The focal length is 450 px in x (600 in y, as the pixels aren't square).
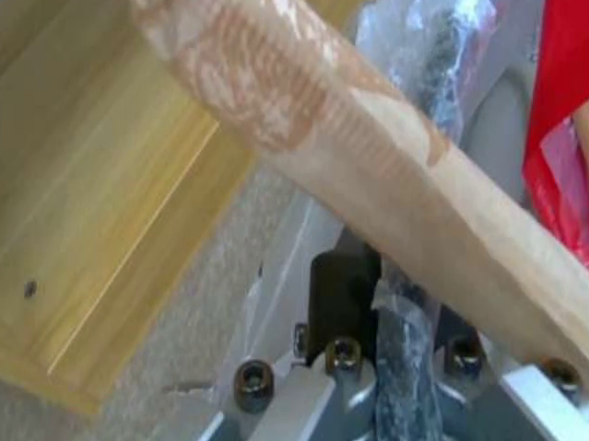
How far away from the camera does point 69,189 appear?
50.5 centimetres

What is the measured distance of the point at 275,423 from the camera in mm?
79

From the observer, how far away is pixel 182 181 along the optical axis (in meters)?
0.490

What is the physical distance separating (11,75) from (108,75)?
0.134m

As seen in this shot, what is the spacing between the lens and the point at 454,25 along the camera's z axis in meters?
0.134

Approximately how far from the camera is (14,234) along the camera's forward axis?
0.495 meters

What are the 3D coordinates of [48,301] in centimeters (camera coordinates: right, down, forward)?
(-24.0, 6.0, 45.5)

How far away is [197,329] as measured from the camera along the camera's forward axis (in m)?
0.519

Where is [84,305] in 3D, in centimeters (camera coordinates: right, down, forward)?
(-20.2, 6.2, 44.8)

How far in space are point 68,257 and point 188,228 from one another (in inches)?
4.80

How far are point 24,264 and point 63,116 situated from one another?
0.476ft

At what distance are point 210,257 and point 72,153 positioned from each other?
17.4 centimetres

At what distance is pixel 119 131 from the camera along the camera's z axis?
0.526 meters

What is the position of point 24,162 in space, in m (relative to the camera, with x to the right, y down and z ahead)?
(-0.303, -0.048, 0.533)

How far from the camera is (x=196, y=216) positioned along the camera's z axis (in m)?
0.530

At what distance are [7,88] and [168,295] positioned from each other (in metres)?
0.283

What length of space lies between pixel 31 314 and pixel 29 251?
0.056 meters

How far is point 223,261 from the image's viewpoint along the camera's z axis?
0.547 meters
